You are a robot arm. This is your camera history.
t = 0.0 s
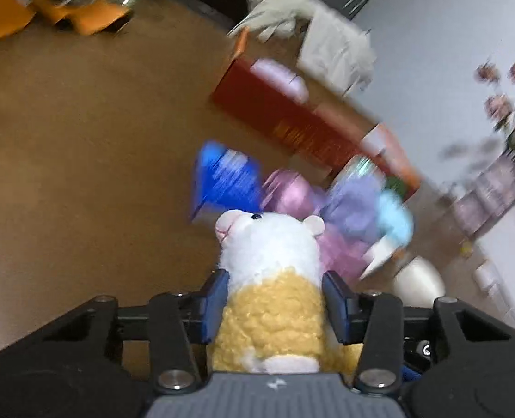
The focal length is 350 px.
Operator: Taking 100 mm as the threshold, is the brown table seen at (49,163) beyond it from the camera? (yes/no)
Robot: yes
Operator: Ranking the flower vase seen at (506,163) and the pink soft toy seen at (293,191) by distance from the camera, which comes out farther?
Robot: flower vase
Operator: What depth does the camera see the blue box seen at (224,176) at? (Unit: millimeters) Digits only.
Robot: 276
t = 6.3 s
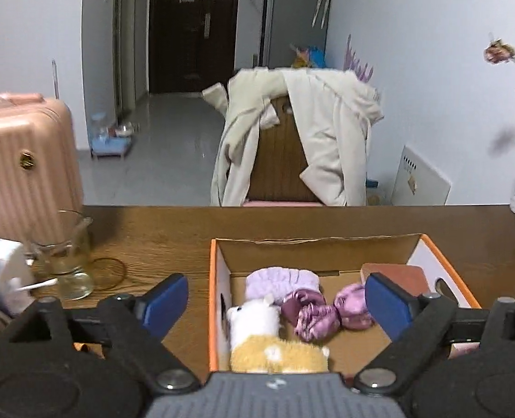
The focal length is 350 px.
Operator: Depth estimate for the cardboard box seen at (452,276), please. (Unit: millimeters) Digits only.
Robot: 429
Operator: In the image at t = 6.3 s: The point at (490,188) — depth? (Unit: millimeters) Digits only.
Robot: 982
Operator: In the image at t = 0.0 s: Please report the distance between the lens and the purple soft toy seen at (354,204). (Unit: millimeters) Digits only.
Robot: 355
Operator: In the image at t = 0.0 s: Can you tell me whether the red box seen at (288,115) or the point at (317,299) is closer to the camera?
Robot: point at (317,299)
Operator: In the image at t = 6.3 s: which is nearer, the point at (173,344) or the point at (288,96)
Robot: point at (173,344)
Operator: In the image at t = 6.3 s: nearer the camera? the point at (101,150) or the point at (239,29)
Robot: point at (101,150)
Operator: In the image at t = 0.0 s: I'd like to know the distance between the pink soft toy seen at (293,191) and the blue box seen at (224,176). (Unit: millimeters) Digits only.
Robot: 61
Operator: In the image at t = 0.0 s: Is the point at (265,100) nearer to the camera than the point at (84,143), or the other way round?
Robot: point at (84,143)
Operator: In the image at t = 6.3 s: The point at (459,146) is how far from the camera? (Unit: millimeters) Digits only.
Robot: 1143
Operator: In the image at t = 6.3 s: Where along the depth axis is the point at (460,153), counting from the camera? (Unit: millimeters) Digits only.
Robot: 1143
